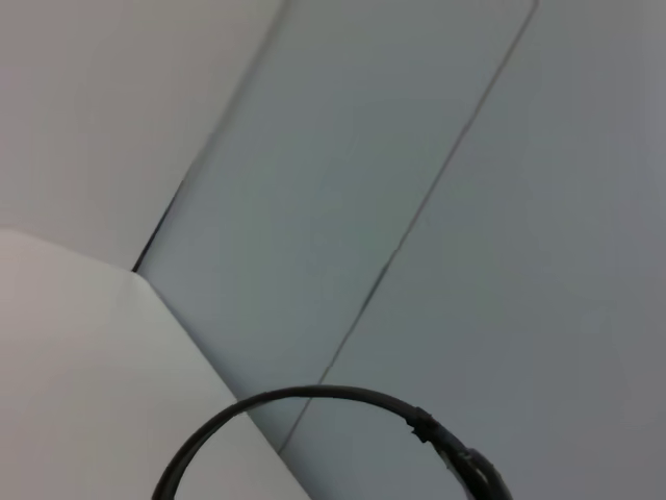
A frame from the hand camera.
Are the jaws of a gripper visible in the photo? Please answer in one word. No
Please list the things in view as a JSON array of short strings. ["grey panelled surface", "white surface", "black curved cable or hose"]
How far from the camera would you say the surface at (x=633, y=245) is? (Unit: centimetres) 42.2 cm.
Does the camera see the surface at (x=194, y=466) from a shorter distance than the surface at (x=342, y=402)? Write 1 for yes and 0 for no. 1
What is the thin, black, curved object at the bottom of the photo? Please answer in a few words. A black cable or hose
For this image, is the camera closer to the surface at (x=647, y=191) or not, when compared with the surface at (x=305, y=33)? Write 1 for yes and 0 for no. 1
